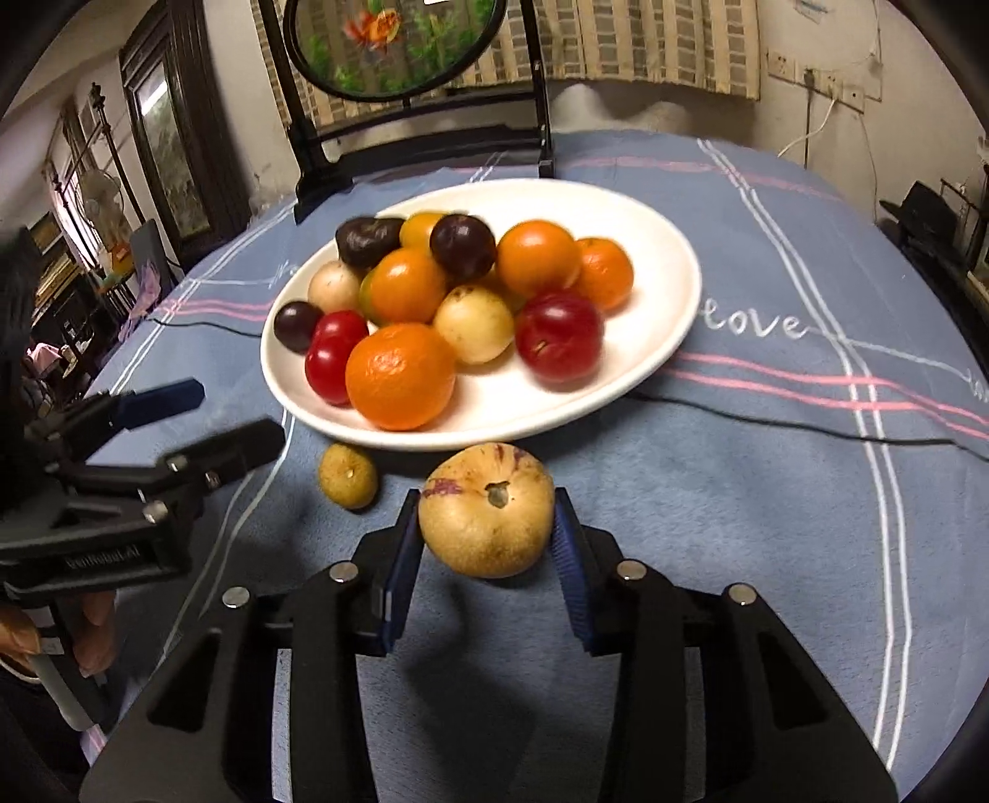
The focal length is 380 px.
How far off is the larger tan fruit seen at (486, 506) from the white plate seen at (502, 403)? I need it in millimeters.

74

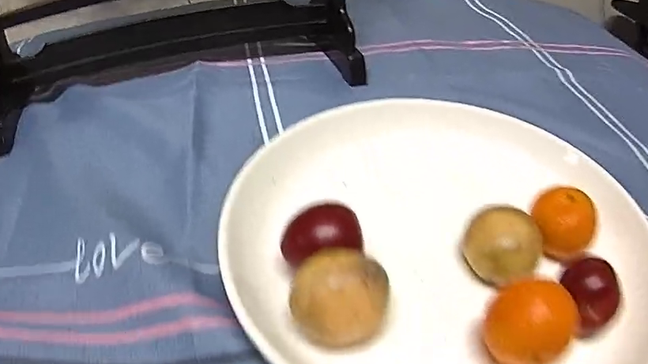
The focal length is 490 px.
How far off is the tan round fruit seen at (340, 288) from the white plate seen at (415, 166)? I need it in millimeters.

148

